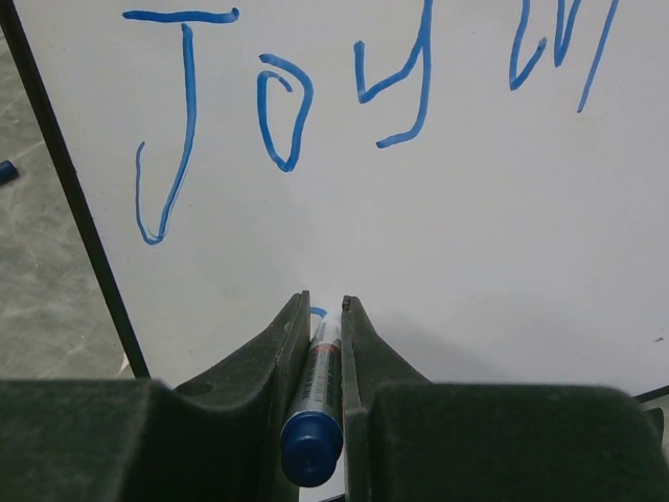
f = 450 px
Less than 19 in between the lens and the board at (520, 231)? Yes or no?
Yes

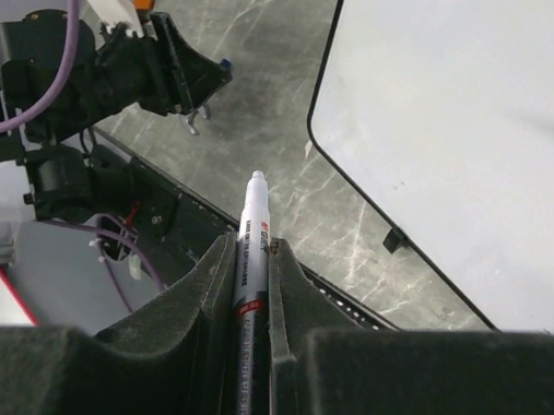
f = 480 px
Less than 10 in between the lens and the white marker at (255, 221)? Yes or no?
Yes

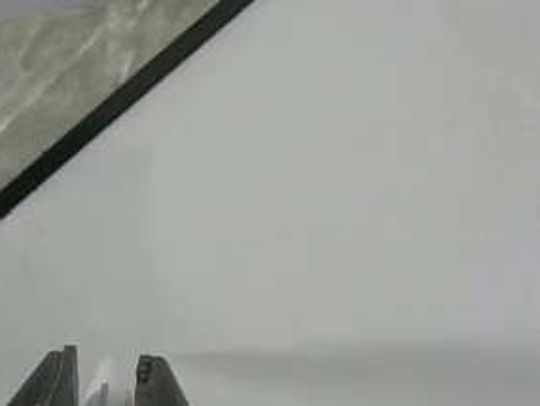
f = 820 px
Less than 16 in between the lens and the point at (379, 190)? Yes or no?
Yes

